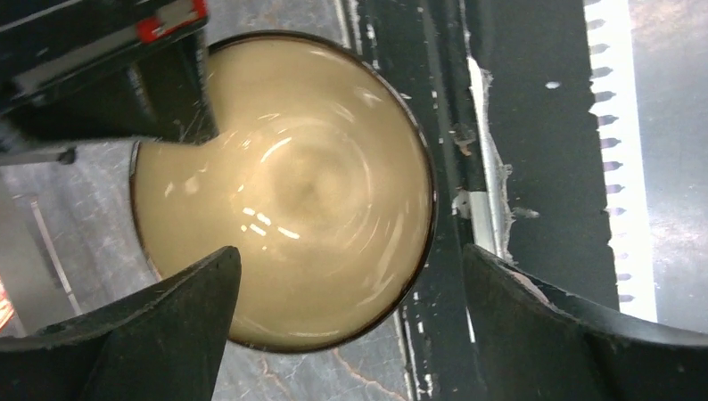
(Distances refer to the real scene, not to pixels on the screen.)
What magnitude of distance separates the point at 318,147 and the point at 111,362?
0.451ft

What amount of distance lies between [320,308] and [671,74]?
0.186m

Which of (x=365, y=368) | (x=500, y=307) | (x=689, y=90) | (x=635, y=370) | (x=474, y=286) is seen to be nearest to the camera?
(x=635, y=370)

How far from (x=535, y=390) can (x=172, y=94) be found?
0.151 metres

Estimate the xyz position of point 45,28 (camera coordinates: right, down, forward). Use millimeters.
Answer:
(-63, -35, 79)

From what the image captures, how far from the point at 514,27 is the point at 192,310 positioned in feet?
0.607

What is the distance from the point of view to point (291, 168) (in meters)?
0.198

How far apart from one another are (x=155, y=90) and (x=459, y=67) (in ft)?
0.468

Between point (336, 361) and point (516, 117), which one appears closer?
point (516, 117)

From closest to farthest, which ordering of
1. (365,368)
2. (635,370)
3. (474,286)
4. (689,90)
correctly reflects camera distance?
(635,370)
(474,286)
(689,90)
(365,368)

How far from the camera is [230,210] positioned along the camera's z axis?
197 millimetres

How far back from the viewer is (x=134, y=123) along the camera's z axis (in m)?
0.143

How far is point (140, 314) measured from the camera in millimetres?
83

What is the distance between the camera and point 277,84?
0.173 metres

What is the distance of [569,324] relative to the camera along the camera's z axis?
0.247ft

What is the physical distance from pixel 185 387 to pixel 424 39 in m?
0.189

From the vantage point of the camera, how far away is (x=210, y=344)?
117 mm

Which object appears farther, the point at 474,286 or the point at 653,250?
the point at 653,250

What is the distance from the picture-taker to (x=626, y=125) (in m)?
0.175

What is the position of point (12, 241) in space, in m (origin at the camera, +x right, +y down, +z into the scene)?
(-0.253, 0.030, 0.283)

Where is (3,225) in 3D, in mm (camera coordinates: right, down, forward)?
(-260, 18, 282)

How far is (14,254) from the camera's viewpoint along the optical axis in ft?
0.921

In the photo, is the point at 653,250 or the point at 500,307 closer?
the point at 500,307
